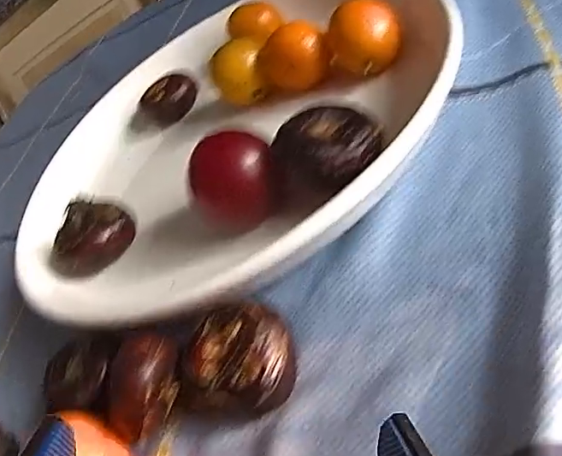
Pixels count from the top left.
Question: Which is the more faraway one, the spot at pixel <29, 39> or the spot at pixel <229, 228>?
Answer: spot at pixel <29, 39>

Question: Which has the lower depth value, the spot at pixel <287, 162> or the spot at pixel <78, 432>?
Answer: spot at pixel <78, 432>

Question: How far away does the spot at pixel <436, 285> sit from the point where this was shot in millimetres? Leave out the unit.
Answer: 170

